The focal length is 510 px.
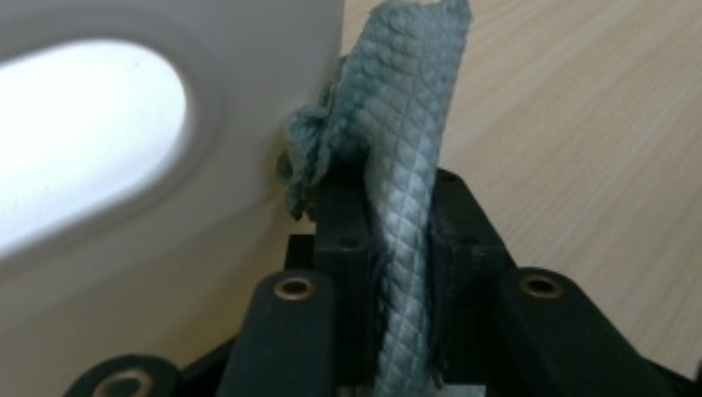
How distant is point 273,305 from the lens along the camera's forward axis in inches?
2.68

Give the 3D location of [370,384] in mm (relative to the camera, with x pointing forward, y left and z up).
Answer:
(84, -3, -30)

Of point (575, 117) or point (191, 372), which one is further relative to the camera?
point (575, 117)

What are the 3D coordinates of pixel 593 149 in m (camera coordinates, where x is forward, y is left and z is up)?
(0.207, -0.100, 0.020)

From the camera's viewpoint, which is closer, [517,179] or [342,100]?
[342,100]

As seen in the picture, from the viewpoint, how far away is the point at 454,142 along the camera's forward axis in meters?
0.21

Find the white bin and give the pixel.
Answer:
(84,277)

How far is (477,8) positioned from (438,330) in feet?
0.75

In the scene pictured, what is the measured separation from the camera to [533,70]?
9.31 inches

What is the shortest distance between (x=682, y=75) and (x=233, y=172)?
23.6cm

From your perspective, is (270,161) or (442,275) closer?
(442,275)

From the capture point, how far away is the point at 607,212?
0.19 metres

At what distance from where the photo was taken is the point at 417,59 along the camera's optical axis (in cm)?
9.0

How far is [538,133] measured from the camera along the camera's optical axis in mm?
211

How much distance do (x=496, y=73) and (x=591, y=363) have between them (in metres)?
0.20

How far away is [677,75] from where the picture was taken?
0.785ft

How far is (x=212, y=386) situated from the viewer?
6.8 centimetres

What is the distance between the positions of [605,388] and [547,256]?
128mm
